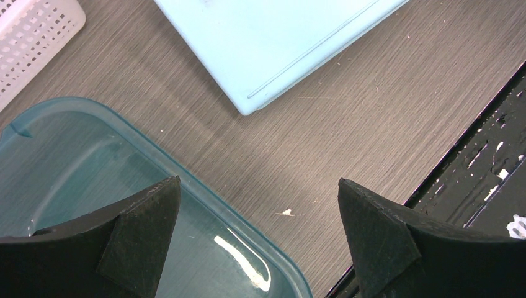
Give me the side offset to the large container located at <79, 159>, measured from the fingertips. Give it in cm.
Maybe 23.4 centimetres left.
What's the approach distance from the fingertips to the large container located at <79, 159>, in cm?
Something like 12.8 centimetres.
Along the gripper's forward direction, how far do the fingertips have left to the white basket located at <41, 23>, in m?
It's 0.211 metres.
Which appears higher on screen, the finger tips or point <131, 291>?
The finger tips are higher in the frame.
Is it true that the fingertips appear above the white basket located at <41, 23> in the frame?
No.
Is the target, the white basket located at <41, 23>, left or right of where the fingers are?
My answer: left.
